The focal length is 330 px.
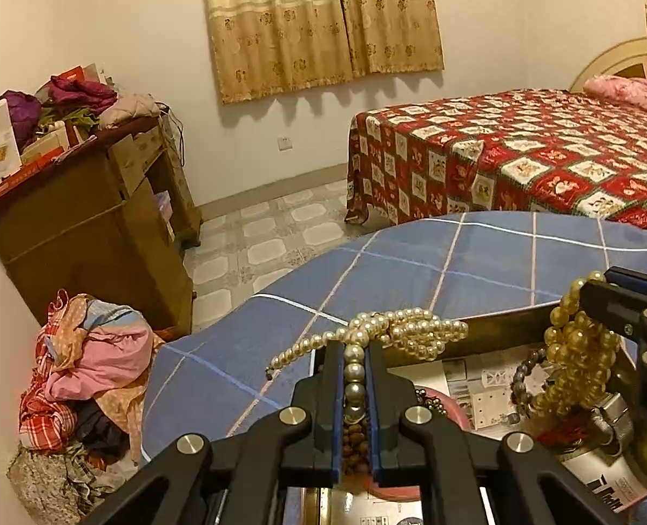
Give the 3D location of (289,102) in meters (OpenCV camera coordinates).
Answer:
(-0.225, -0.997, 1.909)

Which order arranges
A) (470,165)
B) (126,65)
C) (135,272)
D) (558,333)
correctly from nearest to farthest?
(558,333), (470,165), (135,272), (126,65)

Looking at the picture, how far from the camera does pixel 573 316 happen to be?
5.33 inches

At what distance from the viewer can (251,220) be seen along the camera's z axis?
1.96m

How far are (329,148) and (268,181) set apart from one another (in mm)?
463

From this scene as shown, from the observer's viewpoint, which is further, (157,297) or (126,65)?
(126,65)

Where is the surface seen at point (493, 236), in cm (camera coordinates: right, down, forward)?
(18.7, -3.0, 33.2)

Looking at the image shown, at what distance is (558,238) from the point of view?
30.3 centimetres

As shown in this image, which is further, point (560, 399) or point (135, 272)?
point (135, 272)

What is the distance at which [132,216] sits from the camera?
0.91 metres

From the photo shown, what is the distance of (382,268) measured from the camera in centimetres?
32.0

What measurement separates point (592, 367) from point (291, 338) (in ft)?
0.71

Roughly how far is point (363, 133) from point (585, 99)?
4.396ft

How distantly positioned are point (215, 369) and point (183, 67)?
1.98 metres

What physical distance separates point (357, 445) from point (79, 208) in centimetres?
102.1

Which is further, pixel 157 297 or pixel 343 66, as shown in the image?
pixel 343 66

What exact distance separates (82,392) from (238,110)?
5.672 ft

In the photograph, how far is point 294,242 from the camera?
5.419ft

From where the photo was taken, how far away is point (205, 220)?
2105 mm

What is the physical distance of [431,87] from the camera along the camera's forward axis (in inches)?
81.48

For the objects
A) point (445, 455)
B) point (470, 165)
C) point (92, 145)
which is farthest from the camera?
point (92, 145)

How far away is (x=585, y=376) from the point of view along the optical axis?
130 millimetres

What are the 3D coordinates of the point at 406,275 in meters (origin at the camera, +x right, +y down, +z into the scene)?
(0.078, 0.013, 0.307)
